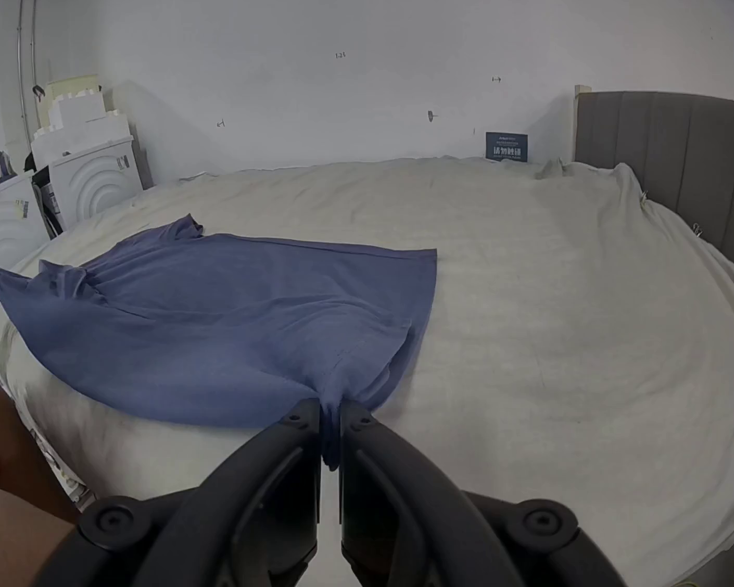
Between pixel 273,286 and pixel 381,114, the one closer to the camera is pixel 273,286.
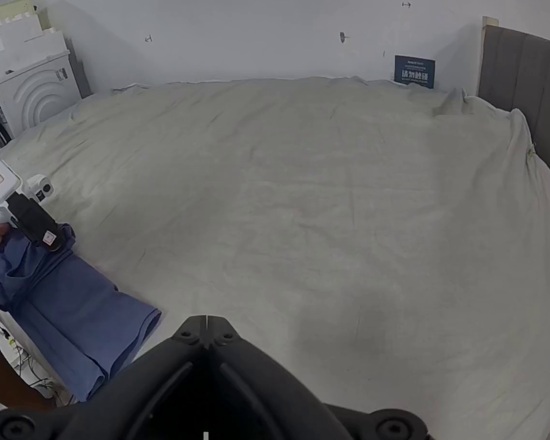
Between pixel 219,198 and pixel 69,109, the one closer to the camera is pixel 219,198.
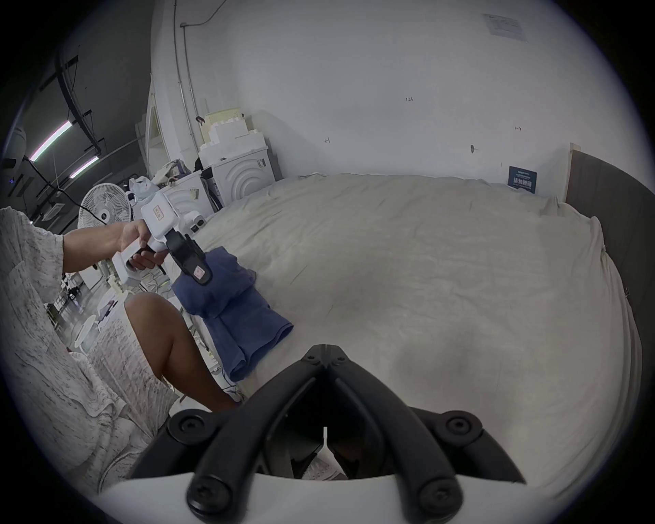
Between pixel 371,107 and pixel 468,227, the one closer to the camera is pixel 468,227.
